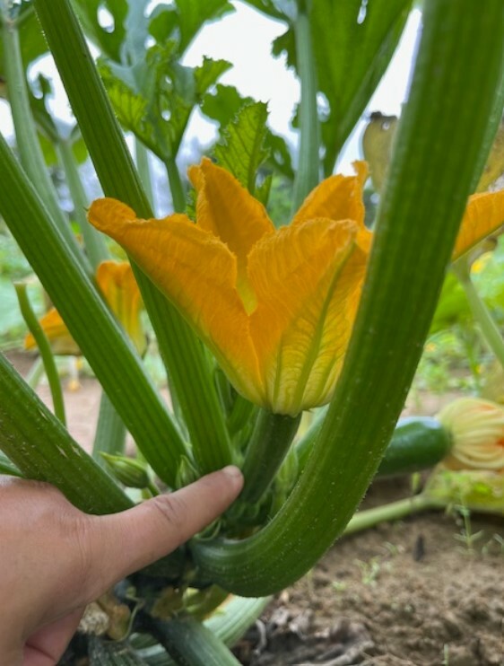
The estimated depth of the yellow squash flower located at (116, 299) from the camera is 34.0 inches.
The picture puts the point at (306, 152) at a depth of 33.6 inches.
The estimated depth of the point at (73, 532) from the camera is 25.7 inches.
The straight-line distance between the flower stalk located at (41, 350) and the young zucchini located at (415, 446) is 12.1 inches.
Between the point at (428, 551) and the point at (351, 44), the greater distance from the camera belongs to the point at (428, 551).
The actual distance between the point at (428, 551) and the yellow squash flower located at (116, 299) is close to 17.3 inches.
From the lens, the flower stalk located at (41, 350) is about 32.2 inches away.
